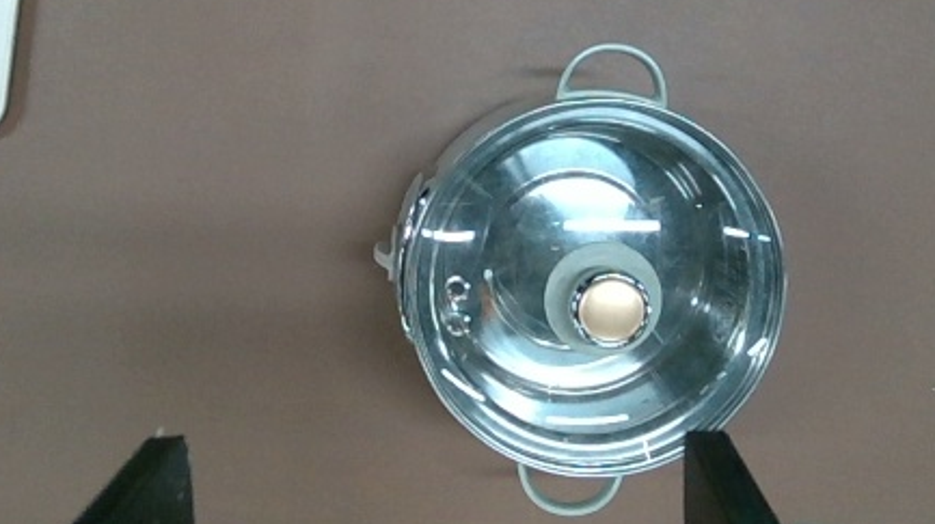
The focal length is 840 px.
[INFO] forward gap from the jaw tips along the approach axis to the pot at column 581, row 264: 337 millimetres
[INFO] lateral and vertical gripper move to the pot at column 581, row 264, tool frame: 67 millimetres right; 53 millimetres down
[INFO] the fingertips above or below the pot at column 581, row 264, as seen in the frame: below
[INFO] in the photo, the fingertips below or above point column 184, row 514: above
